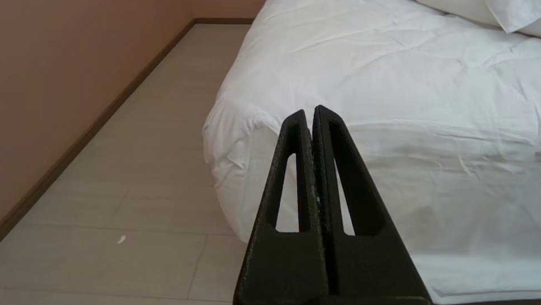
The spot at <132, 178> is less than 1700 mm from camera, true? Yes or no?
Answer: yes
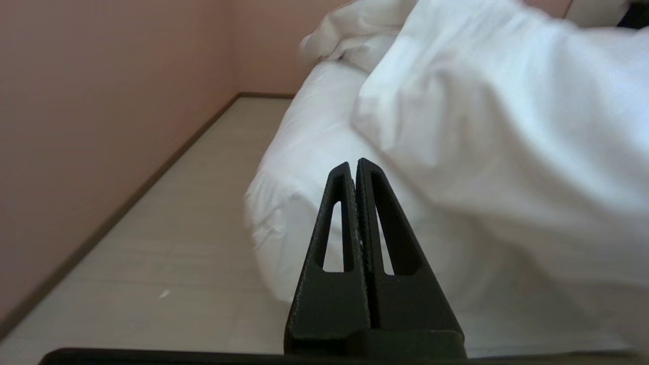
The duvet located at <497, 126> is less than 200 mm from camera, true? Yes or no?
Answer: no
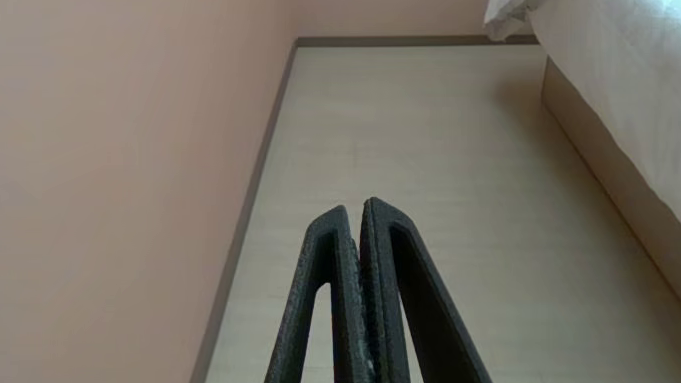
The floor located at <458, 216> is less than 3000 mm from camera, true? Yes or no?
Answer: yes
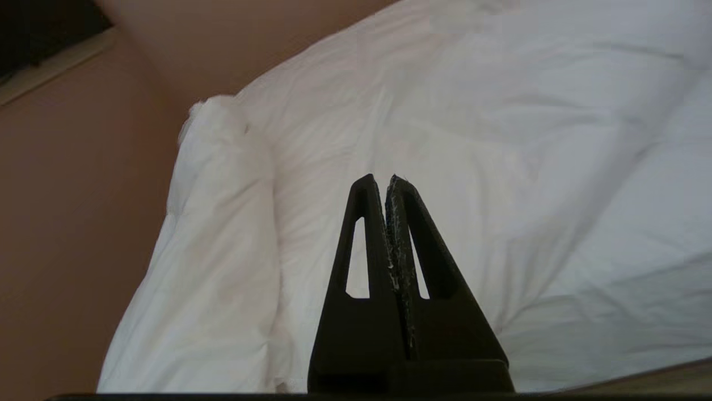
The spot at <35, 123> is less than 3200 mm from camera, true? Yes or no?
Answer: yes
